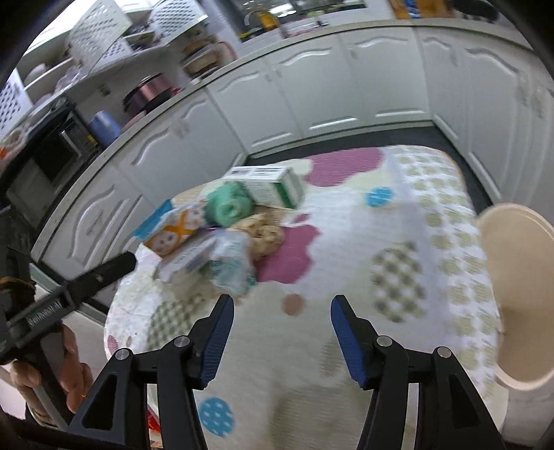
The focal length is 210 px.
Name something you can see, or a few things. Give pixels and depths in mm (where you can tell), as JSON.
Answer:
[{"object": "brown crumpled wad", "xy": [267, 235], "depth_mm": 229}, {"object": "microwave", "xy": [45, 155]}, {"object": "beige bin", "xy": [516, 277]}, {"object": "green-and-white box", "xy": [270, 183], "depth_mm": 240}, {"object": "green crumpled wad", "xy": [229, 204], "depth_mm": 232}]

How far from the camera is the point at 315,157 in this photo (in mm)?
312

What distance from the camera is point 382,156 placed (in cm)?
25.0

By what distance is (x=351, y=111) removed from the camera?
1.116 meters

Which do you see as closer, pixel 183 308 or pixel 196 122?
pixel 183 308

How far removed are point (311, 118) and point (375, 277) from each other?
1.370 m

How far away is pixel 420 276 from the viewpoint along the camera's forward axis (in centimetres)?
15.1

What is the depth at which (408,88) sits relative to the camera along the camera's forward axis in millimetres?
851

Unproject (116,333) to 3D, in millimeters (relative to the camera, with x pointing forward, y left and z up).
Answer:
(283, 299, -161)

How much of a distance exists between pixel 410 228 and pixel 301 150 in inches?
54.00

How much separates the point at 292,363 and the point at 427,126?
1.570 m

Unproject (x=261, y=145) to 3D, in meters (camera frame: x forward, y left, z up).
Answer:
(1.467, 0.130, 0.745)

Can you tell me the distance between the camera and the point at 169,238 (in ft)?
0.698

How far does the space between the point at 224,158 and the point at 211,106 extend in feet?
1.300

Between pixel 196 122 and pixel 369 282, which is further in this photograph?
pixel 196 122

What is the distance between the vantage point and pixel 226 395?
15.8 cm

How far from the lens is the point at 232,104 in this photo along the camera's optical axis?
1194mm

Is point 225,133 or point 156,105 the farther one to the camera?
point 225,133
